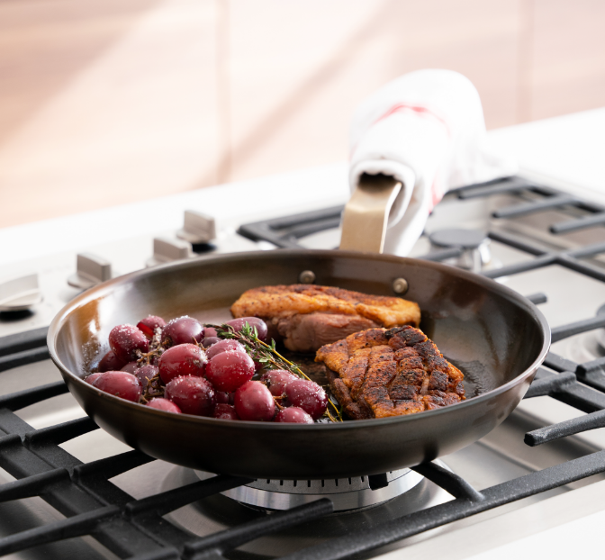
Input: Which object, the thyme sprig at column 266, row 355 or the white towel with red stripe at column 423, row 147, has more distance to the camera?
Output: white towel with red stripe
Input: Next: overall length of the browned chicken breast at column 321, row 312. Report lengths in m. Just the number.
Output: 0.109
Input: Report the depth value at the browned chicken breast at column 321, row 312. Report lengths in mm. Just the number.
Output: 775
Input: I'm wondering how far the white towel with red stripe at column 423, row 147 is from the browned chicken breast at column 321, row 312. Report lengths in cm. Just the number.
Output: 15.4
